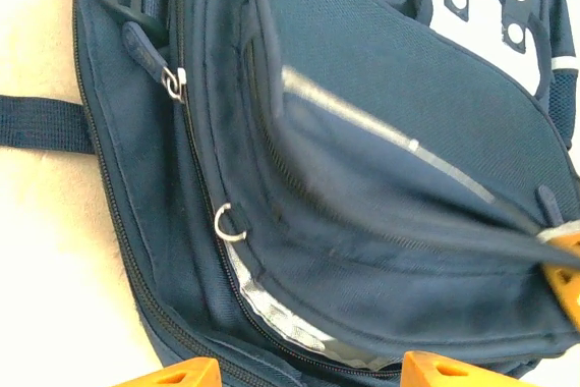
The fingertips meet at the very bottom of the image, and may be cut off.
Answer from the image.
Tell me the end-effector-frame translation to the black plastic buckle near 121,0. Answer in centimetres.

left: 8.0 cm, then up: 8.5 cm, then forward: 12.4 cm

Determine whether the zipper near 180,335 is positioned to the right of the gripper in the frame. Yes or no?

no

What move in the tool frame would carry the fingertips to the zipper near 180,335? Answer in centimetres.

left: 5.2 cm, then down: 3.9 cm, then forward: 5.6 cm

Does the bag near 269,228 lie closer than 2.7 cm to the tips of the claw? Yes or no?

no

